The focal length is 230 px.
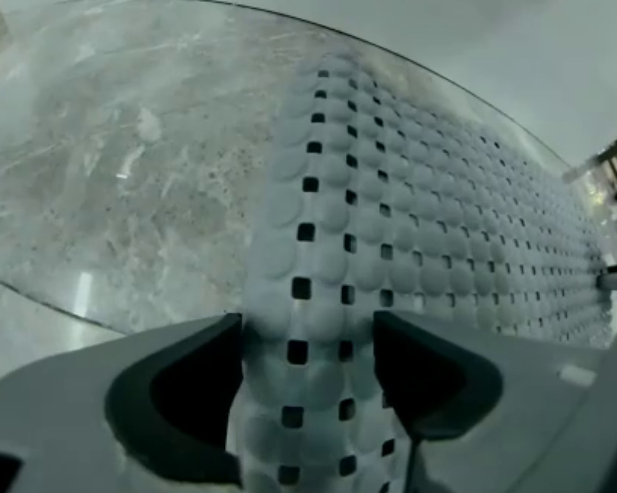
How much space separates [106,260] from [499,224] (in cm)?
25.6

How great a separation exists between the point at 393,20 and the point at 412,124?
0.201 m

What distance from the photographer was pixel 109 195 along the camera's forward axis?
0.346 feet

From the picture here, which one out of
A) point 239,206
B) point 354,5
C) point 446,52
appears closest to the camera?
point 239,206

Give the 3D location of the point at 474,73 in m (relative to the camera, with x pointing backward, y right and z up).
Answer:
(-0.237, 0.257, 0.250)

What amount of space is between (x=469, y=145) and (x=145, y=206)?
23.6 cm

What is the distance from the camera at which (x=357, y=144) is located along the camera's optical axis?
0.119m

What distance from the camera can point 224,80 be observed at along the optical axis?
14.5 centimetres

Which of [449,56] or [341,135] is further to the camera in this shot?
[449,56]

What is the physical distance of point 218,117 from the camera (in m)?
0.136

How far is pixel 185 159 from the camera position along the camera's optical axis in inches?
4.86

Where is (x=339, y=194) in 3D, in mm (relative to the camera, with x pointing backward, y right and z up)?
(-111, 16, 26)

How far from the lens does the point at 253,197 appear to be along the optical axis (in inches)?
5.08

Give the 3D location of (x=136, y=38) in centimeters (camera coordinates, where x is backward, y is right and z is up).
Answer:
(-13.1, -17.1, 19.3)

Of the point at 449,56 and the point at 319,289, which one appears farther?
the point at 449,56

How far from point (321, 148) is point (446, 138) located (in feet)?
0.353

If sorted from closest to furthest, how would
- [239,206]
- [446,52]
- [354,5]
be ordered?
[239,206] < [354,5] < [446,52]

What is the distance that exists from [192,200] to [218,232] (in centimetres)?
2.5

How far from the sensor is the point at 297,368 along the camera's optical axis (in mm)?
98

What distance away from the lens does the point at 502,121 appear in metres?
0.280

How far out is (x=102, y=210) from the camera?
103mm

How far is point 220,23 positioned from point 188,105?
138 mm

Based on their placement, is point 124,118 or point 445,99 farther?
point 445,99
